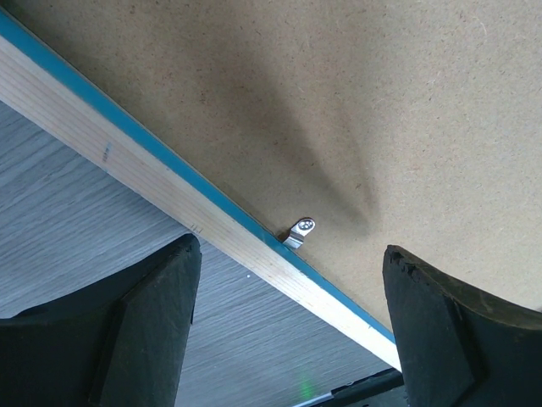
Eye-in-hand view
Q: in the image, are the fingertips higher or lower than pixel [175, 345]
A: higher
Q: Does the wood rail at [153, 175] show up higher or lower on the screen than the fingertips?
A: higher
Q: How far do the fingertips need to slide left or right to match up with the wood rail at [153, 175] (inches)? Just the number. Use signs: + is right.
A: -2
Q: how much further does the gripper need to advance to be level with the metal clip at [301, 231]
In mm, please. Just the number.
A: 14
